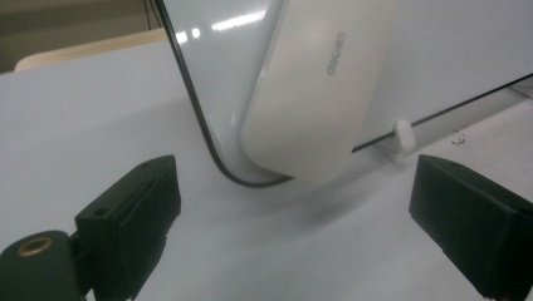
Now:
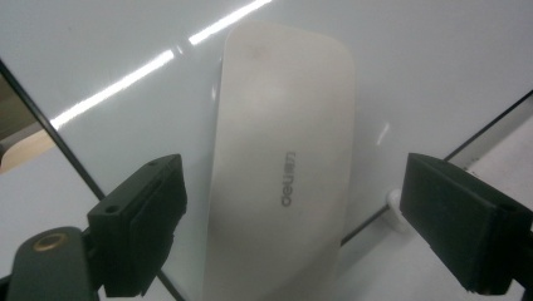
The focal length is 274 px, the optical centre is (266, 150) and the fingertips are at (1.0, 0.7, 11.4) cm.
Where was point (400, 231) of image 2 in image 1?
[396, 163]
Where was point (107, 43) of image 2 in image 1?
out of view
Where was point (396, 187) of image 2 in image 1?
[403, 118]
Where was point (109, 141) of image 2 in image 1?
out of view
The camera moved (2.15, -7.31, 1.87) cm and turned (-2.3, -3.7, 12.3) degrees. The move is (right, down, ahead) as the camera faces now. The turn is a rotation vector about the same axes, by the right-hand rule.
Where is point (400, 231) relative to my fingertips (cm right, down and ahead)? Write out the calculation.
Match in image 1: (396, 163)
Lens distortion: small
With the camera's turn undone = (396, 163) rotated by (2.3, 3.7, -12.3) degrees = (417, 121)
Shift in y = 121 - 231 = -110 px
Pixels from centre = 121 - 150 = -29 px
Depth = (focal length * move down - pixels from centre * move ahead) / shift = (274 * (-7.31) - (-29) * 1.87) / (-110) = (-2002.94 - (-54.23)) / (-110) = -1948.71 / (-110) = 17.7 cm
Right of the camera = (x - centre x) * depth / focal length = (400 - 266) * 17.7 / 274 = 8.7 cm
Down from the camera = (y - centre y) * depth / focal length = (231 - 150) * 17.7 / 274 = 5.2 cm
From the fingertips = (right, down, depth) - fingertips = (8.7, 5.2, 17.7) - (1.0, 0.7, 11.4) = (7.7, 4.5, 6.3) cm
Between the fingers? no
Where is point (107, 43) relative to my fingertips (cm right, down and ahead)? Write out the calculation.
Match in image 1: out of view, so can't triangulate
Depth by eye ≈ 12.0 cm
Right of the camera ≈ -7.1 cm
Down from the camera ≈ -4.8 cm
From the fingertips = (right, down, depth) - fingertips = (-7.1, -4.8, 12.0) - (1.0, 0.7, 11.4) = (-8.1, -5.5, 0.6) cm
Between the fingers? no
